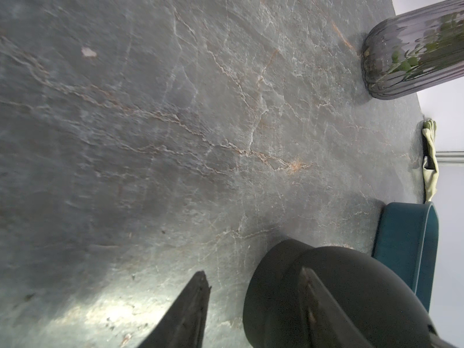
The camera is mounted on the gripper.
Q1. Which way is the dark vase at (440, 42), left or right of the gripper jaws?
A1. right

Q2. If we only count the gripper's forward direction, how far is the dark vase at (440, 42) from the fingertips?
A2. 8.1 in

Q3. What's the gripper-frame vertical offset between the gripper's line and the dark vase at (440, 42)?
A3. up by 4.4 in

